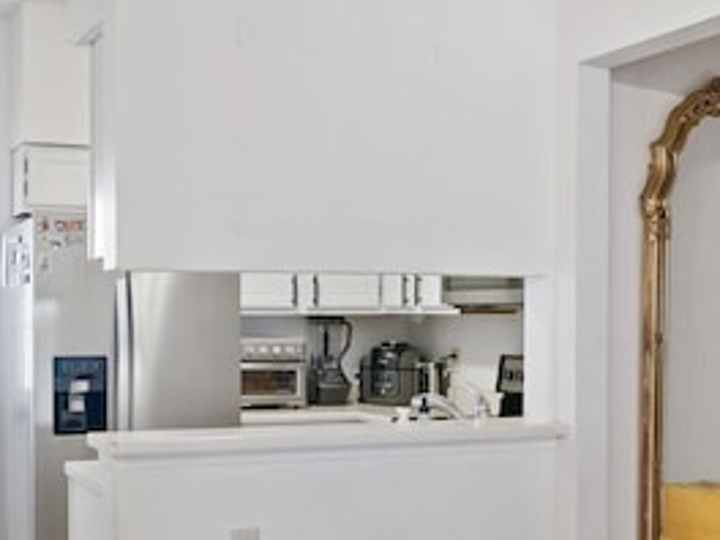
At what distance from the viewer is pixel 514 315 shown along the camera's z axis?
515cm

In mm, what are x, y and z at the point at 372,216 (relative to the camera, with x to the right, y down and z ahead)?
(28, -145, 3071)

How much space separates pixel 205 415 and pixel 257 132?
5.77 feet

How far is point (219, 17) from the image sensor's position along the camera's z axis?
2875 mm

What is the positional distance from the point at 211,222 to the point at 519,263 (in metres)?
0.94

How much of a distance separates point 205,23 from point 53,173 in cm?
207

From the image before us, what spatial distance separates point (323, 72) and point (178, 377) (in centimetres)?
174

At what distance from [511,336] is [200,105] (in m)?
2.69

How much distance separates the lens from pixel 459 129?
3.19 m

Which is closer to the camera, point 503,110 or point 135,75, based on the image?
point 135,75

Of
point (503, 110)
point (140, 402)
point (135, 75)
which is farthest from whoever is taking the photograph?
point (140, 402)

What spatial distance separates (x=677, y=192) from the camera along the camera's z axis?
3419 millimetres

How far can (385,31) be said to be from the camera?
3.10m

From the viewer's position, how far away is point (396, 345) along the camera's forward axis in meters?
5.73

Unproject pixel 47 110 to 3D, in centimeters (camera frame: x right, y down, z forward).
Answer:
(-138, -71, 477)

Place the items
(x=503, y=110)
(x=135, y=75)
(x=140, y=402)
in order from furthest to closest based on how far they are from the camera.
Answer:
(x=140, y=402) → (x=503, y=110) → (x=135, y=75)

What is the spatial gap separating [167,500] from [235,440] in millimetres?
229

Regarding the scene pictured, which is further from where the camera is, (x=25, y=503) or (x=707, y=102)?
(x=25, y=503)

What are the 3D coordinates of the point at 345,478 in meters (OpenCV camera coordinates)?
(-0.04, 0.55, 2.90)

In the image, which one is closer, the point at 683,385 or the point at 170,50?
the point at 170,50

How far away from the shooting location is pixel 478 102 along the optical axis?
3219 millimetres

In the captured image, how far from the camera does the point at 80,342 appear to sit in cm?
439

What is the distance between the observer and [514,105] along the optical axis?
326 cm
